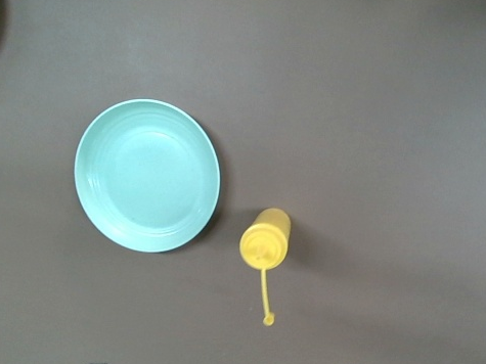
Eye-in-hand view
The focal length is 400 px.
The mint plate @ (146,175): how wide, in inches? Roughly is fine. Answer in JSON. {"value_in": 8}
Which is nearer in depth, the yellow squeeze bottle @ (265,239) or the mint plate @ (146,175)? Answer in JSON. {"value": "yellow squeeze bottle"}
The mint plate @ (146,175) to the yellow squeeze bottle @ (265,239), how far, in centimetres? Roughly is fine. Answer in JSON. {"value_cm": 23}
